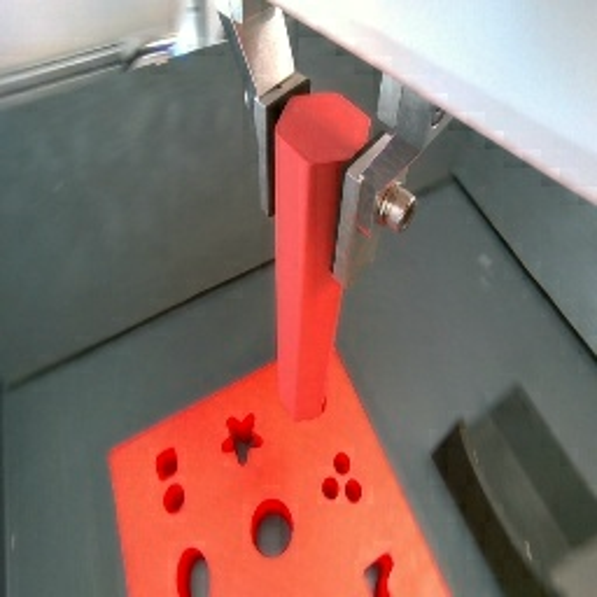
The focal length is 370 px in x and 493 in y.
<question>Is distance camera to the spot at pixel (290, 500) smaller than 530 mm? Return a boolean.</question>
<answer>true</answer>
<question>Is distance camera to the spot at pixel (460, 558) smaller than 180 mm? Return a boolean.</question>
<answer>false</answer>
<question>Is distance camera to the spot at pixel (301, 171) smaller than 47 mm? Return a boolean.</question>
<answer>false</answer>
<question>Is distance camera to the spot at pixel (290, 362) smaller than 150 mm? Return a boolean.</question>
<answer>false</answer>
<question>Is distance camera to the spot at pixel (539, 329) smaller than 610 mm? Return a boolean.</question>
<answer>true</answer>
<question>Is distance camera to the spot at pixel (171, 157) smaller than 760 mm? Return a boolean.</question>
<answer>true</answer>
